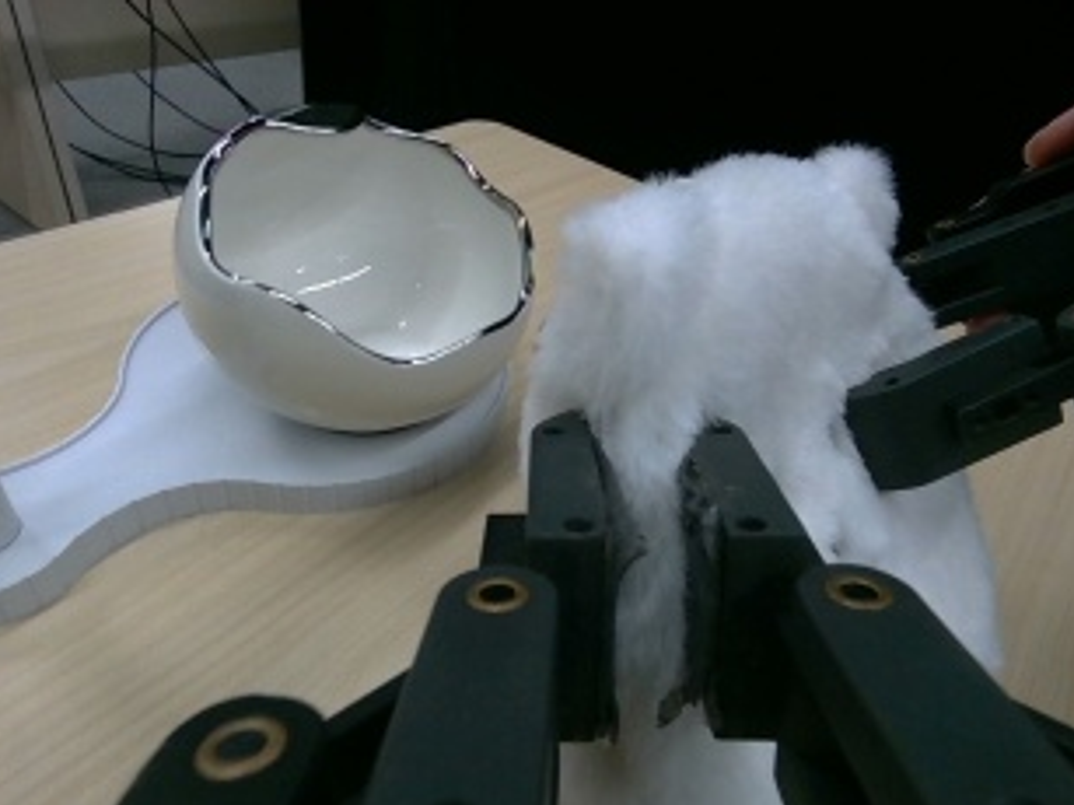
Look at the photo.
<question>Planning a pinch grasp: is the bowl narrower than the 5.5 cm finger gap? Answer yes or no.</question>
<answer>No.</answer>
<question>Looking at this photo, what's the depth of the white fluffy bear-face plush?</question>
<answer>About 12.2 cm.</answer>
<question>The bowl is how far from the camera?</question>
<answer>About 33.2 cm.</answer>
